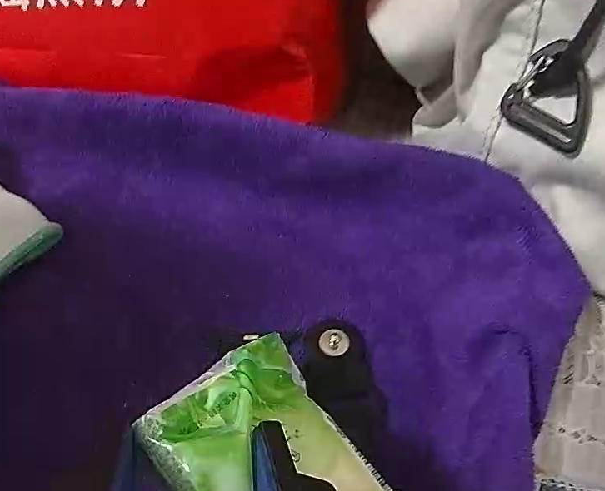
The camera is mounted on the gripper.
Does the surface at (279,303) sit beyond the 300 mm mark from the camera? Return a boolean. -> False
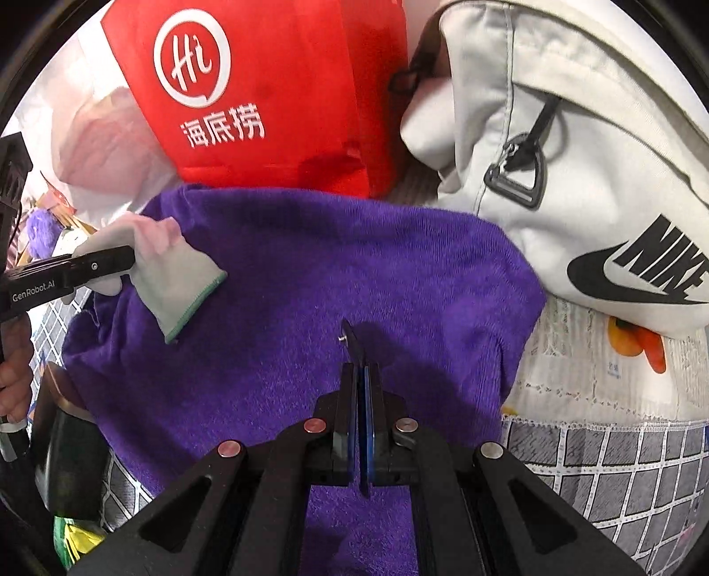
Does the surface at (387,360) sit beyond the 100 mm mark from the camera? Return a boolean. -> True
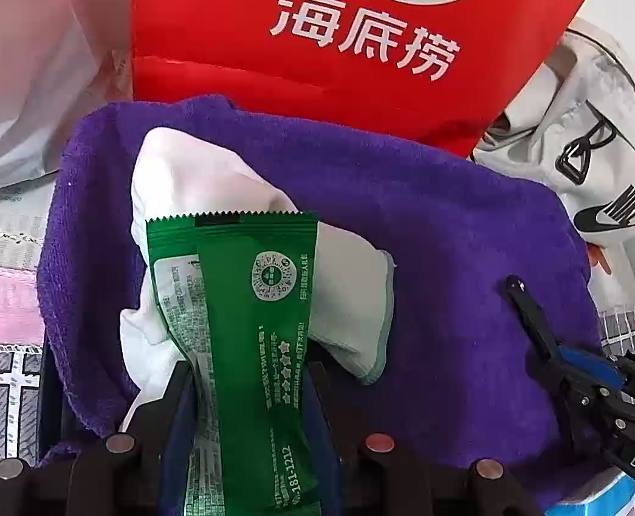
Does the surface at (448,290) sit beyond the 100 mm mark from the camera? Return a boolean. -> True
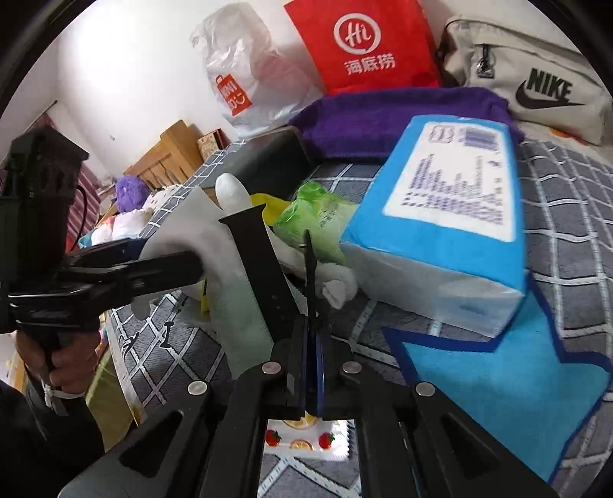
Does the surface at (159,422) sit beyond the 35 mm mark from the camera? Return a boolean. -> True
